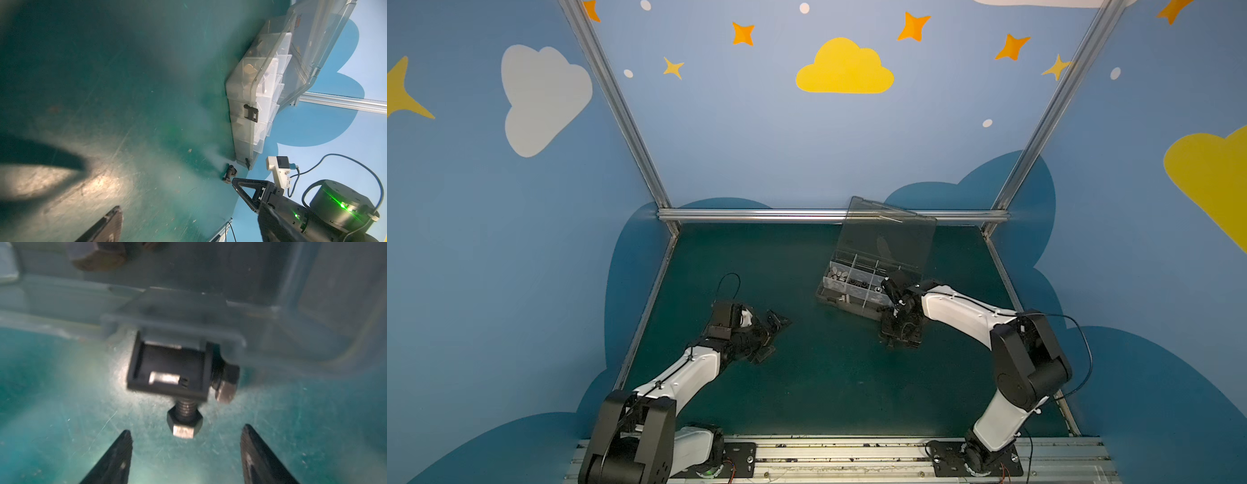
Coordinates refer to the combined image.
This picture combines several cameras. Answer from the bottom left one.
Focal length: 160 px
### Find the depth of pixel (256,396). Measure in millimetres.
114 millimetres.

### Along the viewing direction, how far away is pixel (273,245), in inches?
2.9 inches.

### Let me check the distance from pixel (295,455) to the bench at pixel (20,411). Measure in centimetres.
23.1 centimetres.

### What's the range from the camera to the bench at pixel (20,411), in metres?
0.131 metres.

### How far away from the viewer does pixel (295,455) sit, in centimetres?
13.9 centimetres.

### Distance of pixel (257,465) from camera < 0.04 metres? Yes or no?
No.

